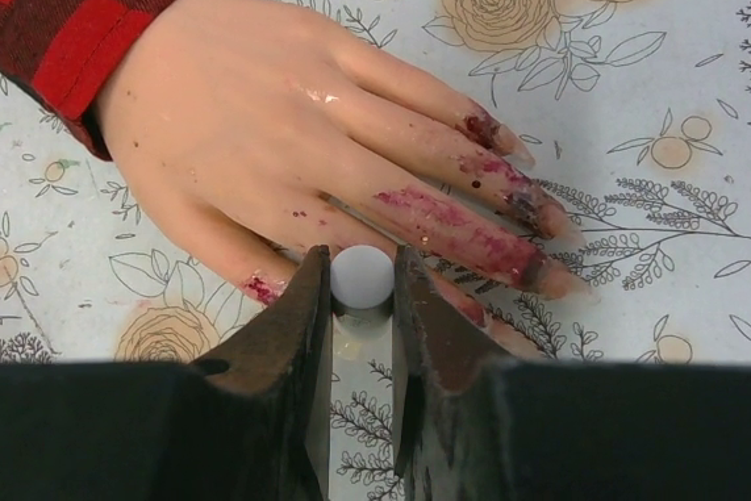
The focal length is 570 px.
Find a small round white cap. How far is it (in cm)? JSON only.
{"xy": [362, 267], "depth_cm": 12.9}
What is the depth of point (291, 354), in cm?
8.1
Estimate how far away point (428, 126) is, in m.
0.165
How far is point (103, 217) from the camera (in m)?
0.212
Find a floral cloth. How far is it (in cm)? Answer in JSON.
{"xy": [668, 13], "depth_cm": 18.7}
